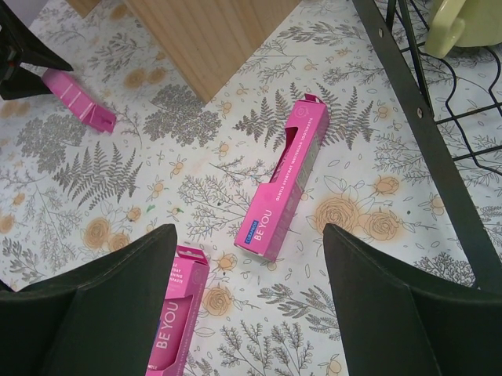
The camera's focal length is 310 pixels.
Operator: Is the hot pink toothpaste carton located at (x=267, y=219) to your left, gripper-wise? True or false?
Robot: false
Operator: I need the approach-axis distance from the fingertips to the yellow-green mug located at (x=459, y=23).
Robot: 194 mm
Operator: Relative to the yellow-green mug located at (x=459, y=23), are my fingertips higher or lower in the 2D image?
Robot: lower
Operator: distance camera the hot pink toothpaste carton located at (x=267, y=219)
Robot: 276 mm
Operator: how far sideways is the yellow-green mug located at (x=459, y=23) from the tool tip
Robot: 176 mm to the right
